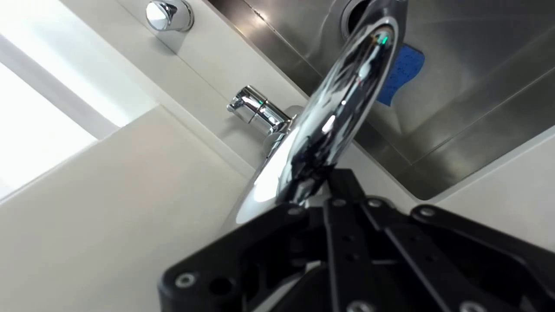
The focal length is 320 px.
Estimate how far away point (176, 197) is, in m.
0.381
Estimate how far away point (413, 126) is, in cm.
66.1
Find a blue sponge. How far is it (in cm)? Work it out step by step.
Location: (409, 62)
Opposite edges: (389, 105), (415, 49)
Apparent size = sqrt((415 - 389)^2 + (105 - 49)^2) = 62 px
Physical size: about 11.4 cm
Distance from the camera = focal length * physical size / apparent size = 320 * 11.4 / 62 = 58.8 cm
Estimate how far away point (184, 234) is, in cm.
35.9
